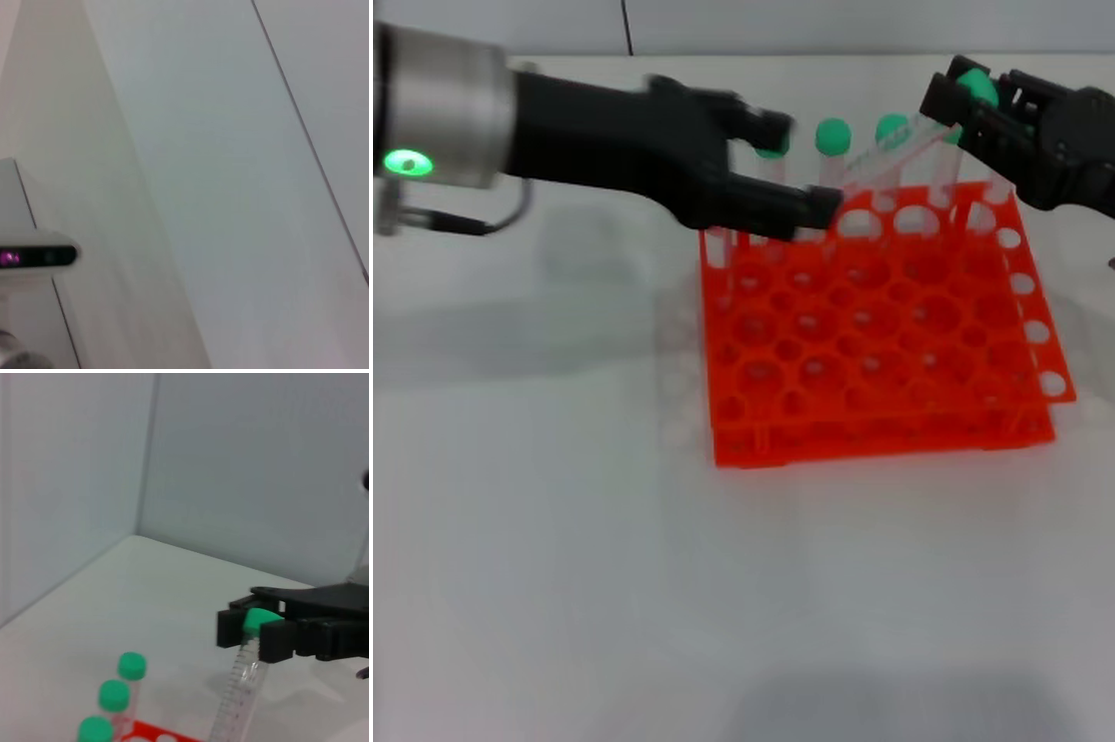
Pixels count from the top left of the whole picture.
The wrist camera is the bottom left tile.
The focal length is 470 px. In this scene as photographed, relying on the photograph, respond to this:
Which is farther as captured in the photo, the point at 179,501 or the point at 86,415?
the point at 179,501

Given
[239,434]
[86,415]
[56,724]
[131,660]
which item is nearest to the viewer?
[131,660]

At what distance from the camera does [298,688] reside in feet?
1.80

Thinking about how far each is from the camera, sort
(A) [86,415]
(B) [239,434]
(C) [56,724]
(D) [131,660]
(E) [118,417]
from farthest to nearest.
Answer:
(B) [239,434] > (E) [118,417] > (A) [86,415] > (C) [56,724] > (D) [131,660]

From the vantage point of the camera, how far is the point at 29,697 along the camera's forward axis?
44.5cm

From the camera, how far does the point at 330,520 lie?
777 mm

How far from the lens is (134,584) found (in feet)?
2.26

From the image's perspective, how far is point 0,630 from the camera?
1.727 feet

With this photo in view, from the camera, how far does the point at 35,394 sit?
18.41 inches

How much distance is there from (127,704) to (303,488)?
55.6cm

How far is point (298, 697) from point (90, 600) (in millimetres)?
286

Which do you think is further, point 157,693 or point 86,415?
point 86,415

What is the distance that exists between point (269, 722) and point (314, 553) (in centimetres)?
38.6

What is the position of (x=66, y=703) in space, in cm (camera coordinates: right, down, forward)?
(-11.4, 14.1, 44.8)

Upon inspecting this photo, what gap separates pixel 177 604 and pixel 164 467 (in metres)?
0.27

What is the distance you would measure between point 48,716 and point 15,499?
223mm

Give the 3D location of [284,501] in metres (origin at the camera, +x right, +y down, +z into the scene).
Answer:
(0.165, -0.092, 0.785)

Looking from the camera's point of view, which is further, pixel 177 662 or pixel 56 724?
pixel 177 662

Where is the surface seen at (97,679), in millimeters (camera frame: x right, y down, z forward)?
(-91, 128, 488)

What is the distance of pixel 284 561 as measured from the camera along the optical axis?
0.82 metres

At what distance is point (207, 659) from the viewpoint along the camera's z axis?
1.841 feet

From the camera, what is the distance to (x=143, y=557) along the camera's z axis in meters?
0.78

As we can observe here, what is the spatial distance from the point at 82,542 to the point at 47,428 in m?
0.21
